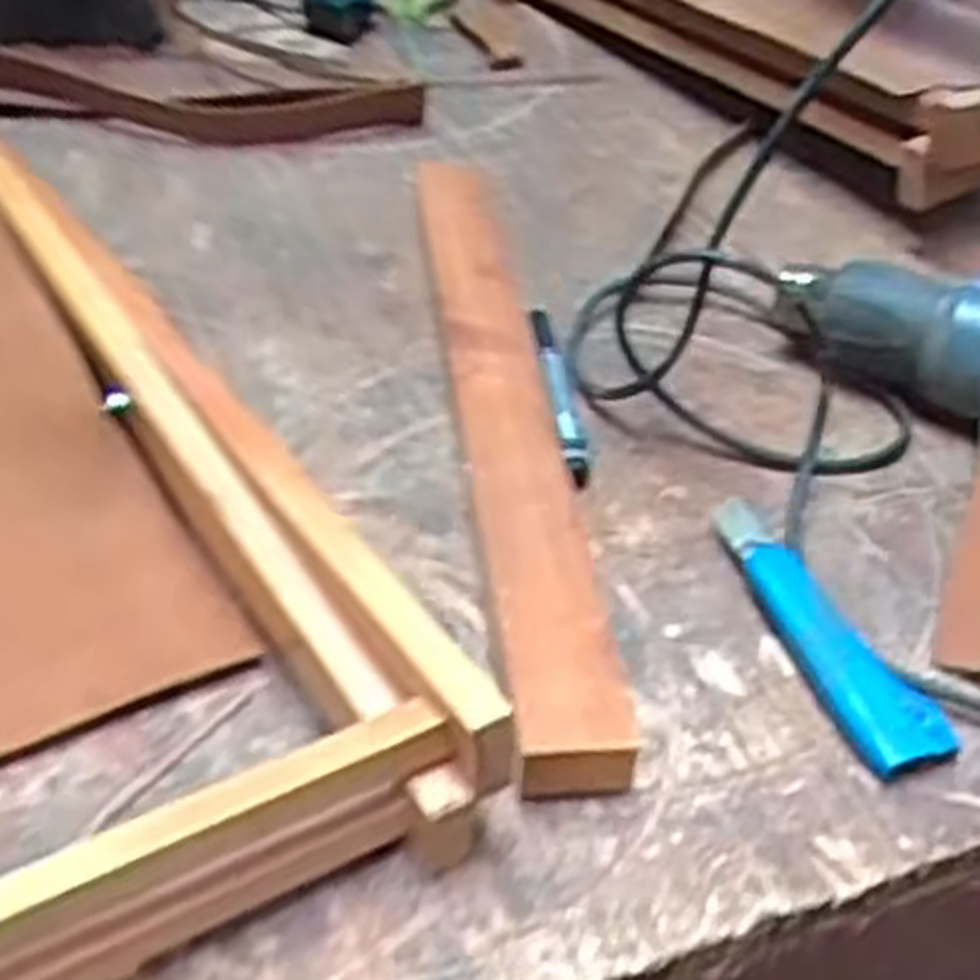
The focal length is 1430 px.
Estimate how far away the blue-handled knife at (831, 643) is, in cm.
64.3
